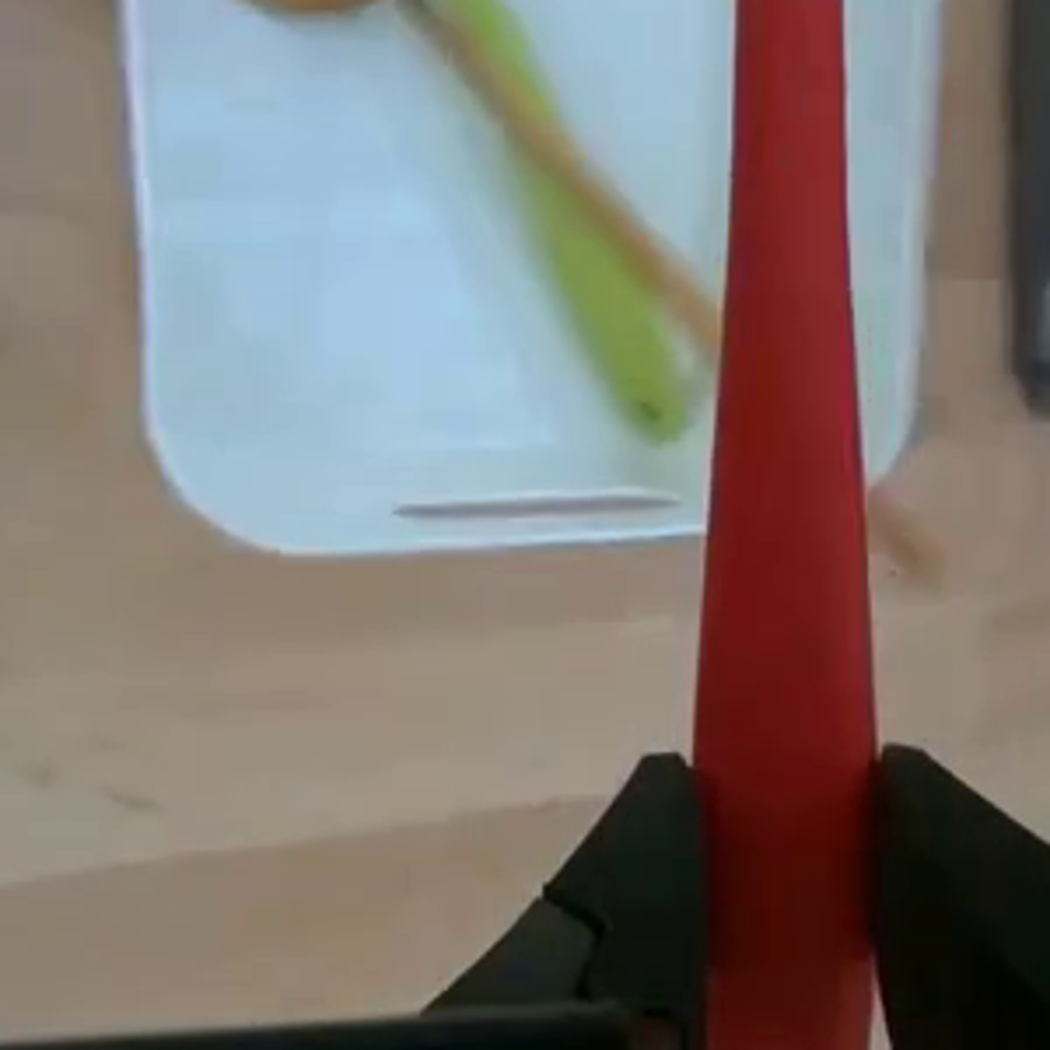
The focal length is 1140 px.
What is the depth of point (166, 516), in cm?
24.4
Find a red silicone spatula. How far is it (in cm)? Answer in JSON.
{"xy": [785, 677], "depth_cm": 9.8}
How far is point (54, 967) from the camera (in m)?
0.253
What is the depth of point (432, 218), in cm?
25.2
